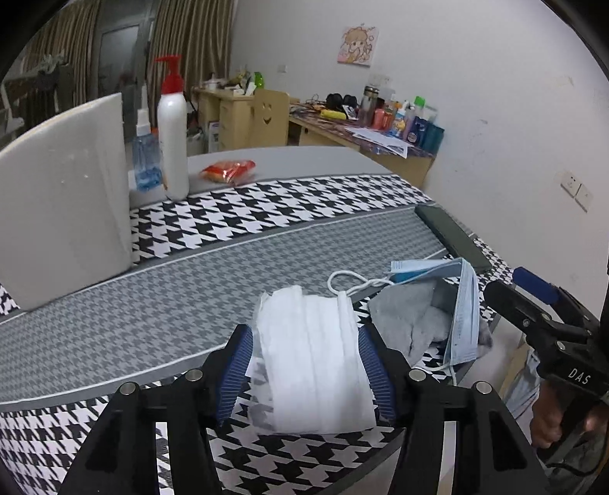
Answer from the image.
Q: distance between the folded white cloth located at [314, 365] and point [353, 405]? My estimate is 1.5 inches.
Say how far the checkered desk located at [288, 214] is from point [389, 451]. Straight line: 11.0 inches.
Nearer to camera: the checkered desk located at [288, 214], or the folded white cloth located at [314, 365]? the folded white cloth
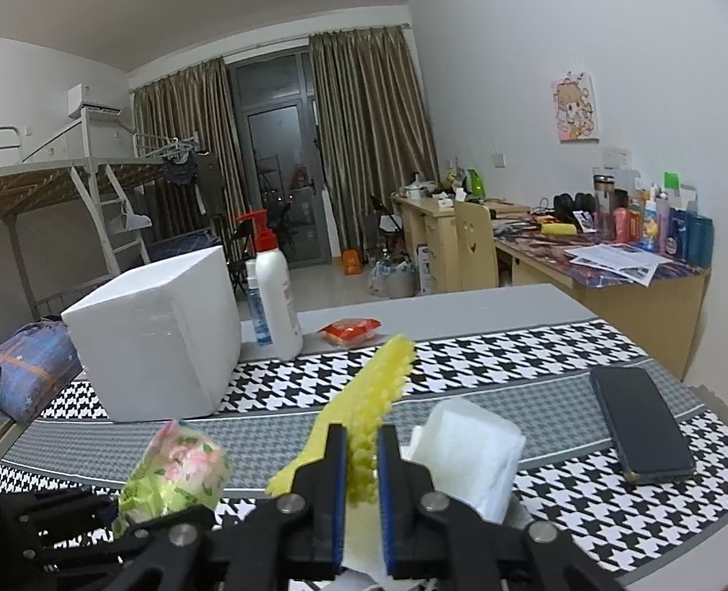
Q: distance between point [402, 135] and the worktop located at [561, 354]? My estimate is 146.2 inches.
Say how far the dark smartphone located at [639, 424] is from the green packet located at [176, 470]. Straight line: 14.2 inches.
Nearer to camera: the green packet located at [176, 470], or the dark smartphone located at [639, 424]? the green packet
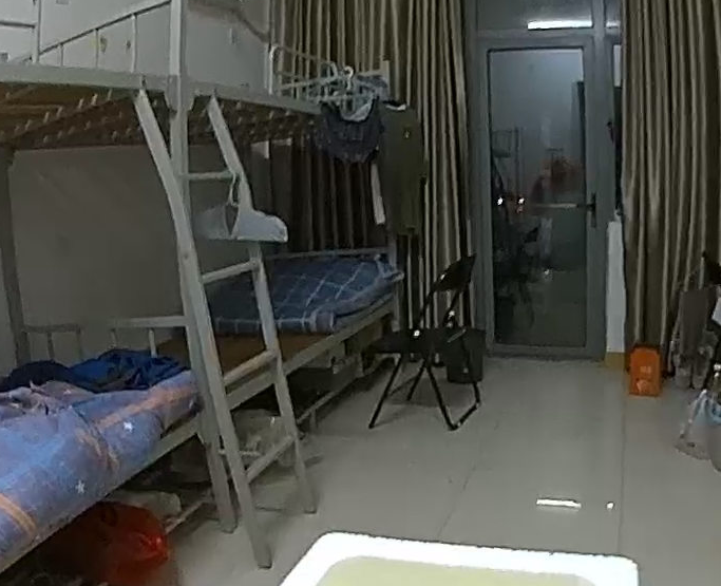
Q: distance between point [340, 504] and point [242, 207]? My estimate is 43.4 inches.
Say how far point [309, 385] is from point [508, 285]. Straight line: 57.6 inches.
Nearer to camera: point [242, 207], or point [653, 185]? point [242, 207]
